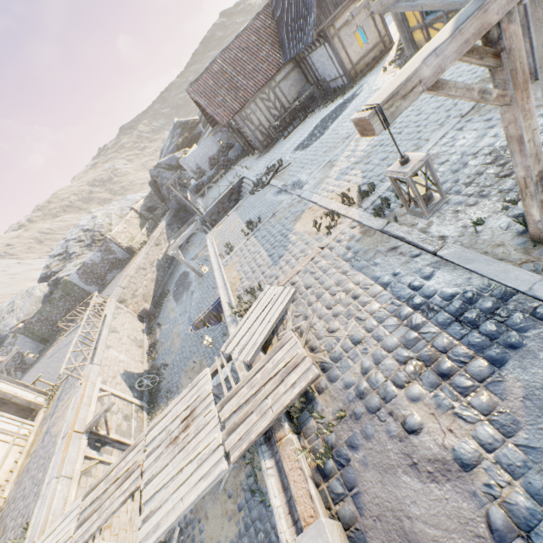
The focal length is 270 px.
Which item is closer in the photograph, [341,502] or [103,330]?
[341,502]

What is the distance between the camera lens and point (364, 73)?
579 inches

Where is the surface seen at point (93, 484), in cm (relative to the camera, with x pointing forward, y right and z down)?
(634, -415, 498)

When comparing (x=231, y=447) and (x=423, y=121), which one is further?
(x=423, y=121)

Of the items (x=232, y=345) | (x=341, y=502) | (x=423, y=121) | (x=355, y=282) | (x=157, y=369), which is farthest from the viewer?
(x=157, y=369)

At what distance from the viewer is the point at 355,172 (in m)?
8.28

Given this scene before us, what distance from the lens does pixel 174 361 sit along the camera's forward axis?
15.4 metres

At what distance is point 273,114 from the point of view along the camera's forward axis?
18.0 meters

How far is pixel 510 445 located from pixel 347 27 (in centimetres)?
1787

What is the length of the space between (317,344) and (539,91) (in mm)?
6656

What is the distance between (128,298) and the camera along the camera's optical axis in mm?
22547

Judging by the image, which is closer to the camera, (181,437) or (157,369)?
(181,437)

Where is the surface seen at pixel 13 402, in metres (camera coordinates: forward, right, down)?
(14.01, -13.33, 6.76)

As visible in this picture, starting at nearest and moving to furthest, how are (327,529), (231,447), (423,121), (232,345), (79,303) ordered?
(327,529)
(231,447)
(232,345)
(423,121)
(79,303)

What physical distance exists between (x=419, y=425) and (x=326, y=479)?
54.6 inches

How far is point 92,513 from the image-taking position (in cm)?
571

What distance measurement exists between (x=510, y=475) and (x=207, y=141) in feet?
84.3

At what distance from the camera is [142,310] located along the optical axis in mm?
22000

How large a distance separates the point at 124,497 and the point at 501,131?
1039 centimetres

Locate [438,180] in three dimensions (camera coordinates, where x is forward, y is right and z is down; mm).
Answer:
(2428, 1491, -816)

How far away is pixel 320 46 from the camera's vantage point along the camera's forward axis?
1450 cm

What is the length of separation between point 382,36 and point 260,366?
58.7 ft

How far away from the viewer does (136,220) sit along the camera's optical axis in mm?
31656
